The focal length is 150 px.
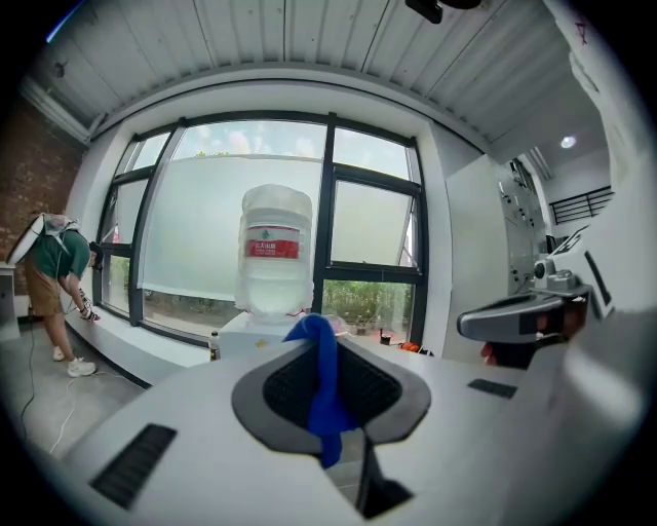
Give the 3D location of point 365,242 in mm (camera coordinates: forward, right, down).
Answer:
(1301, 326, -172)

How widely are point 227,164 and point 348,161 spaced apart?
1.095m

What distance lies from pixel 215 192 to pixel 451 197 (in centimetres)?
192.6

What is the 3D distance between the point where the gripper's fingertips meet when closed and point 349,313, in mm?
1224

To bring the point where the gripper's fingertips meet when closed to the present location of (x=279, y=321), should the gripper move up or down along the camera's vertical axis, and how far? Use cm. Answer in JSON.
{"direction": "down", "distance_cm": 14.4}

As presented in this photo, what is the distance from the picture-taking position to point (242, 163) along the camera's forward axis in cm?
112.5

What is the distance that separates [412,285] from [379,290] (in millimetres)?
345

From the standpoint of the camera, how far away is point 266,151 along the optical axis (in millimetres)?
1164

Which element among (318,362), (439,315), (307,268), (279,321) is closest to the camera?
(318,362)

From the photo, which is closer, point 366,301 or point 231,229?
point 231,229

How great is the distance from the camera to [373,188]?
1316mm

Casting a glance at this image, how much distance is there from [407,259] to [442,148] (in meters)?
1.161

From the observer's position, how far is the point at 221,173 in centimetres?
109.0

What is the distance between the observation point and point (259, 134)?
1.170m

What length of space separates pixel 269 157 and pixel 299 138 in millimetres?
356

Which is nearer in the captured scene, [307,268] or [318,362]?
[318,362]

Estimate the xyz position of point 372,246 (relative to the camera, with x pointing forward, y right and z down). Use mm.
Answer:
(1315, 384, -148)

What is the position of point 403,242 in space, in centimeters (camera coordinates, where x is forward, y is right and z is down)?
(137.1, 71.6, -18.9)

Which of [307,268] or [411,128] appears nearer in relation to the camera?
[307,268]

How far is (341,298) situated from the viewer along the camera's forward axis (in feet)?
4.066

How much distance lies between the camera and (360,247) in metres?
1.288

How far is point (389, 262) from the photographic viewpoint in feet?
4.453

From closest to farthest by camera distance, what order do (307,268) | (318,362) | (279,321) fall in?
(318,362) < (279,321) < (307,268)

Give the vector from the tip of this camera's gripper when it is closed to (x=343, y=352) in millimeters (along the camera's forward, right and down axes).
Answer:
(-23, 1, 2)

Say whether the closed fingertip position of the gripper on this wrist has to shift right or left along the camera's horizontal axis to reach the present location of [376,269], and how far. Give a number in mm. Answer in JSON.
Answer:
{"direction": "right", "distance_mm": 365}

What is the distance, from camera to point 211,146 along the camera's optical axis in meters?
1.093

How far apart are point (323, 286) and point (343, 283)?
16.9cm
